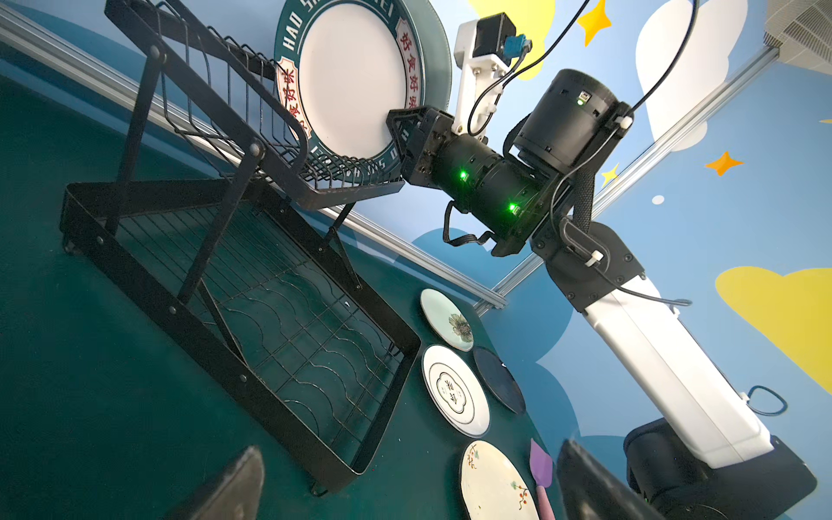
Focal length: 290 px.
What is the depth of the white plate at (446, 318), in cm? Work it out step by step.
Actual span ≈ 19.6 cm
Opposite edges: (422, 291), (471, 348)
Apparent span = √((471 − 422)² + (348 − 291)²) = 75 px
Depth = focal length × actual span ÷ apparent span = 290 × 19.6 ÷ 75 = 75.8 cm
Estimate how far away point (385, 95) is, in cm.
36.5
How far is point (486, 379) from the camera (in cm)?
74.3
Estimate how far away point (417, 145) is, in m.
0.271
